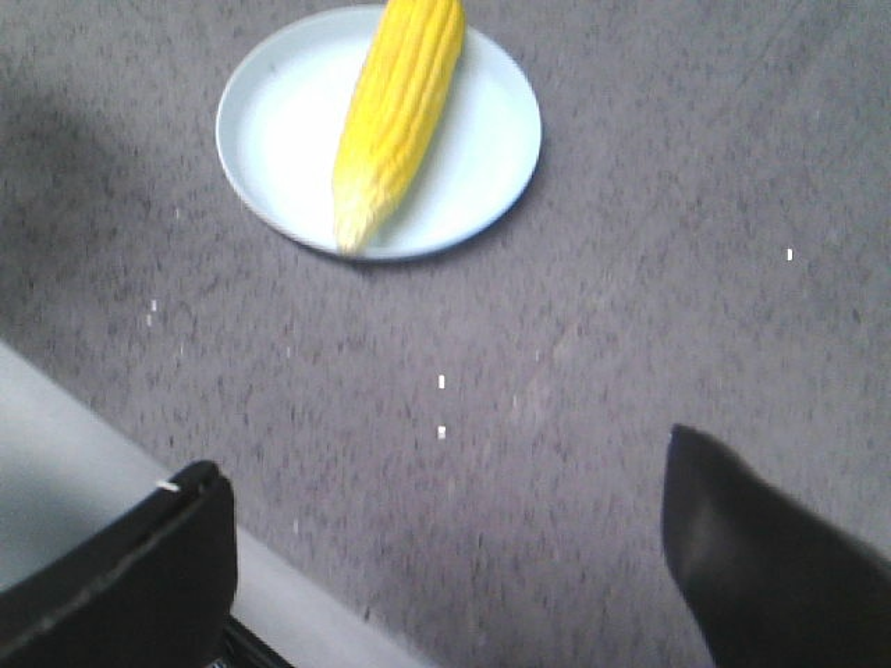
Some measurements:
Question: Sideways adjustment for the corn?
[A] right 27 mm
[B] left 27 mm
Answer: B

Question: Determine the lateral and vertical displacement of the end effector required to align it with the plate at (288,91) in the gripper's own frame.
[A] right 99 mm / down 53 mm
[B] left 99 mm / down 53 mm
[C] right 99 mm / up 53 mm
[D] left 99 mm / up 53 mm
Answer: D

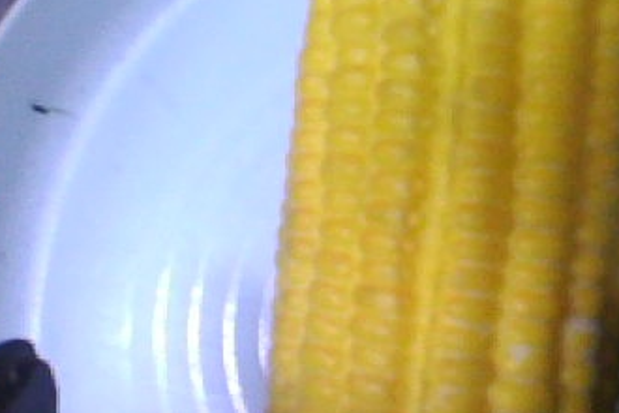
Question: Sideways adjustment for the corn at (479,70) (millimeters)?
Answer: right 15 mm

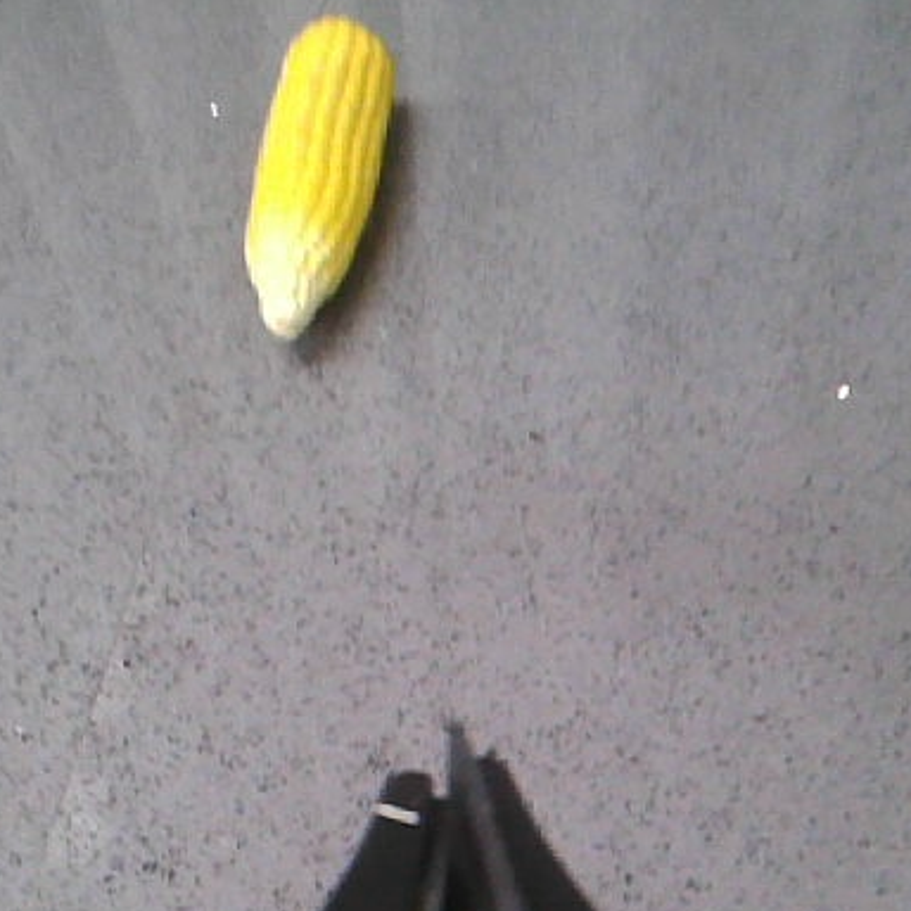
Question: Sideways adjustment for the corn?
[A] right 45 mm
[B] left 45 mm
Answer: B

